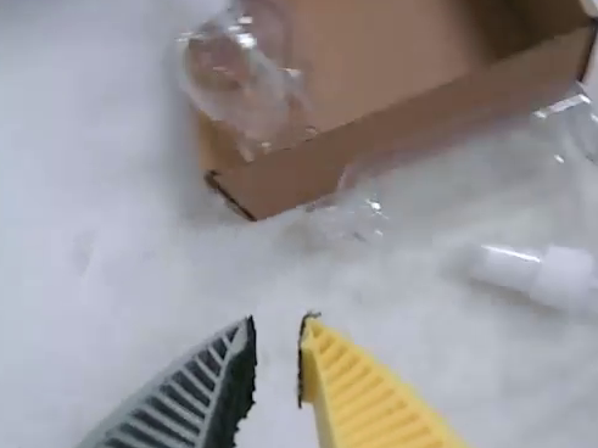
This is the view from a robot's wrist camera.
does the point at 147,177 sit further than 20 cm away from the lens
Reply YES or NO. YES
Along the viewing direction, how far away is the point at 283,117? approx. 28.9 cm
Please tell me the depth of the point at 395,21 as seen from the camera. approx. 33.5 cm
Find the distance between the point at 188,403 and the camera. approx. 10.0 cm
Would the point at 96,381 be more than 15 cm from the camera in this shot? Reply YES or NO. YES
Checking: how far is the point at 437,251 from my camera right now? approx. 26.2 cm
